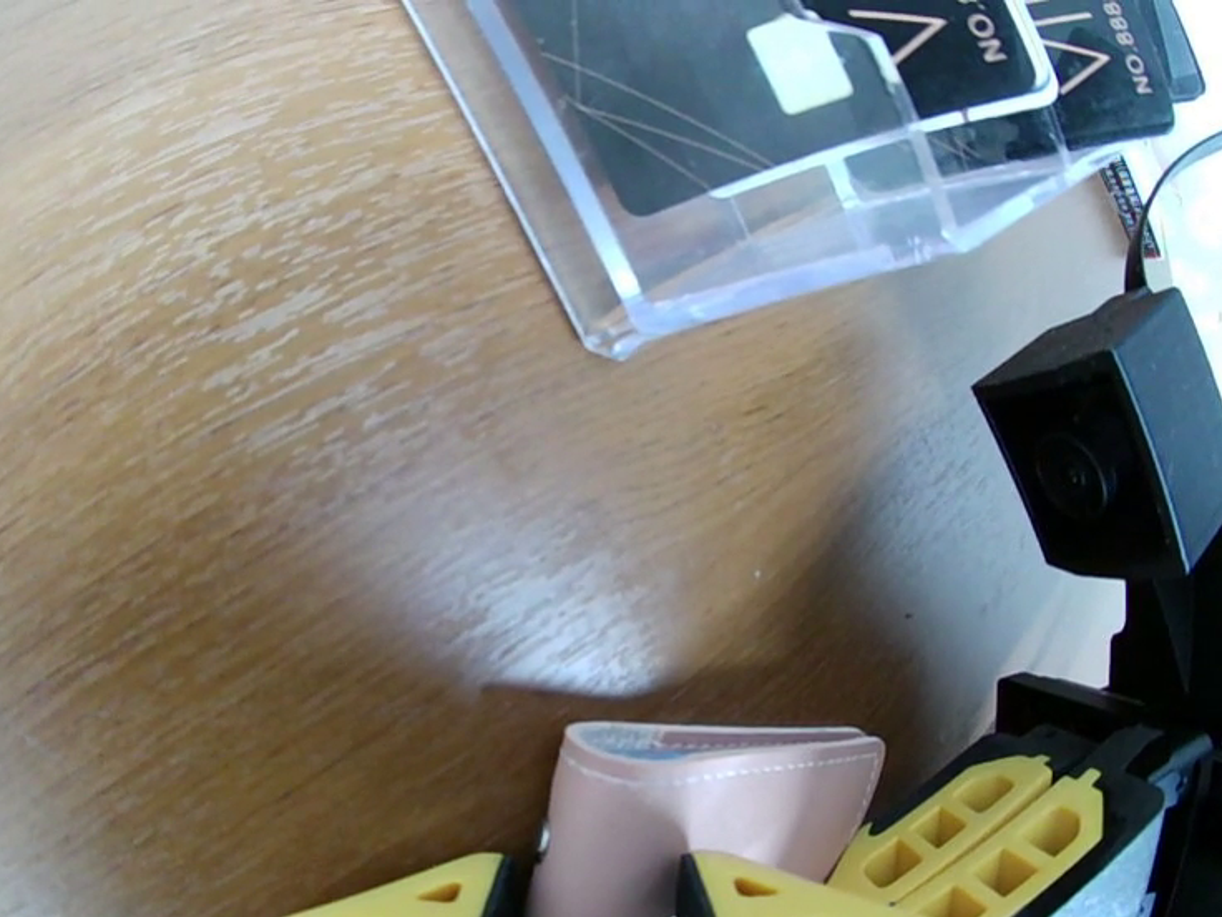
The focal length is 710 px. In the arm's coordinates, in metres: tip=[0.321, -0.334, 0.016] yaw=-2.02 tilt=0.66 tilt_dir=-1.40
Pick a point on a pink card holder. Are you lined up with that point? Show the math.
Pink card holder: pixel (703, 779)
Going straight down, the gripper lands at: (627, 867)
Offset right in the image ≈ 0.006 m
Offset up in the image ≈ 0.016 m
Image right, in the arm's axes = (cos(yaw), sin(yaw)) = (cos(-2.02), sin(-2.02)) = (-0.434, -0.901)
Image up, in the arm's axes = (-sin(yaw), cos(yaw)) = (0.901, -0.434)
Move = offset right × image right + offset up × image up = 0.006 × (-0.434, -0.901) + 0.016 × (0.901, -0.434) = (0.012, -0.012) m
Goal = tip + move = (0.321, -0.334) + (0.012, -0.012) = (0.333, -0.346) m
Length of the move = √(0.012² + (-0.012)²) = 0.017 m
Lined up (within 0.02 m)? 0.017 < 0.02, so yes
